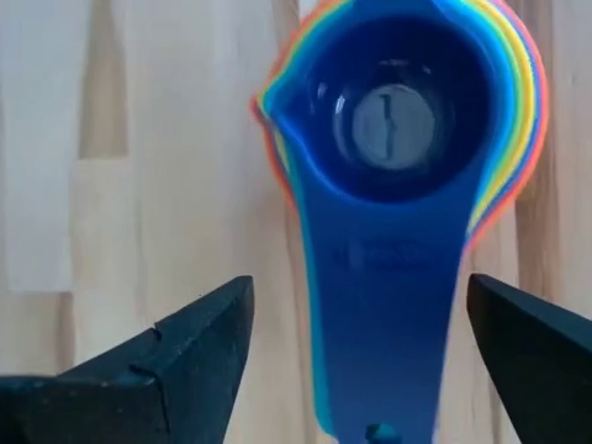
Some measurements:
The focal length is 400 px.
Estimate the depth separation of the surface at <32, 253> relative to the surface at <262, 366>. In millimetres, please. About 40 mm.
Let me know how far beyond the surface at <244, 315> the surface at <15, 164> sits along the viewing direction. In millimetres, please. About 139 mm.
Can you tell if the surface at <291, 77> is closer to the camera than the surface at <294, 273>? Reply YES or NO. YES.
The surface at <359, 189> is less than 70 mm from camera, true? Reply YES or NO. NO.
